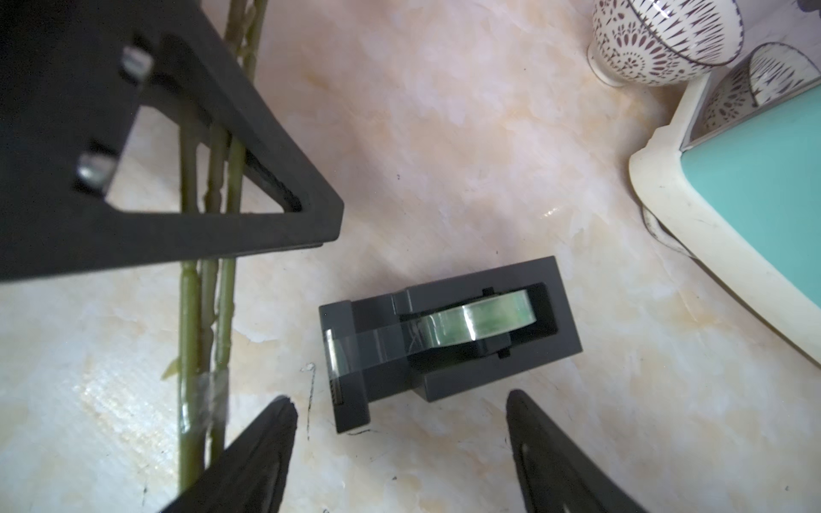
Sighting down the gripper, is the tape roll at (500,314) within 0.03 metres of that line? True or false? False
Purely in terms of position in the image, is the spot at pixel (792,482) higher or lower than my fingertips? Lower
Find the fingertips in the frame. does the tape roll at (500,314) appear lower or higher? Higher
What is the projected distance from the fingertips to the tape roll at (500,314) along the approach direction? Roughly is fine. About 0.03 metres
